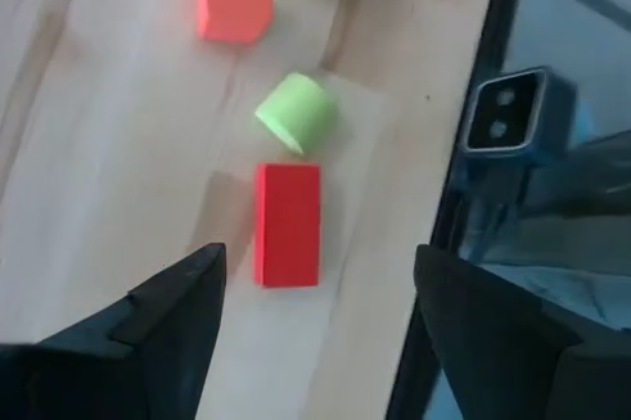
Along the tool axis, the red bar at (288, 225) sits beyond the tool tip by 83 mm.
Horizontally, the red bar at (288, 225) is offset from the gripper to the left.
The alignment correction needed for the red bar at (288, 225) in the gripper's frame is 11 mm left and 26 mm down.
